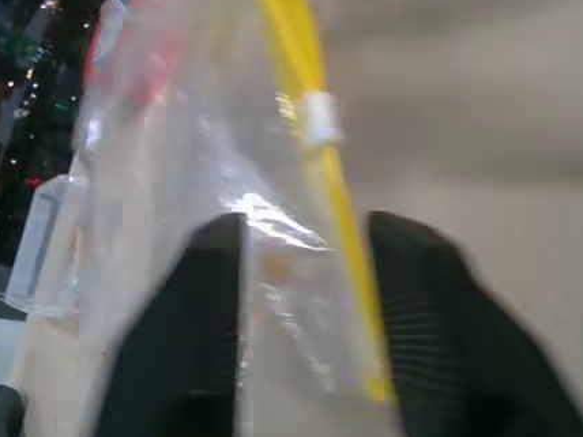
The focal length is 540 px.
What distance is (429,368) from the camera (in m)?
0.070

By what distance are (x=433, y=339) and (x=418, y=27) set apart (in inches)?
5.11

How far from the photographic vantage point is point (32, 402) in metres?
0.438

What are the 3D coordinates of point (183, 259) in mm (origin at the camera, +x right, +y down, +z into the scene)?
(-16, 6, 81)

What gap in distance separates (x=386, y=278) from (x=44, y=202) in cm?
43.5

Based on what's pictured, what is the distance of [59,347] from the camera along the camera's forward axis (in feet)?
1.381

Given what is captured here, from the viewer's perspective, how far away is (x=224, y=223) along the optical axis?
3.78 inches

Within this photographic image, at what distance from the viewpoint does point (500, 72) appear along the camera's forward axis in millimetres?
143

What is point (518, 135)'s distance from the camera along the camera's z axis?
0.134 metres

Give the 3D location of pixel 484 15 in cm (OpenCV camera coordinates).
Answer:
(5.5, -5.8, 15.2)

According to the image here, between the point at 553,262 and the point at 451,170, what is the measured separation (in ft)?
0.125

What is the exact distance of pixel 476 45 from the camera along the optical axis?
152 mm

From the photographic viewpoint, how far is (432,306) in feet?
0.243

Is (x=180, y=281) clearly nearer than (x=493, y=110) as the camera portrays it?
Yes

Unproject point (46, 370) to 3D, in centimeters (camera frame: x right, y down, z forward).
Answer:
(-19.9, 12.5, 43.0)

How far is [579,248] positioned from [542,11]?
6.3cm

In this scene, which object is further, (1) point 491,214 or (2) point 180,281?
(1) point 491,214

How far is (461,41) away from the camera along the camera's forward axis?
157mm

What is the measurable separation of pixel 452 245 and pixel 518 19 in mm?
89

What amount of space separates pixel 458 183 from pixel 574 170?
30 mm

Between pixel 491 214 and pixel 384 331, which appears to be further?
pixel 491 214
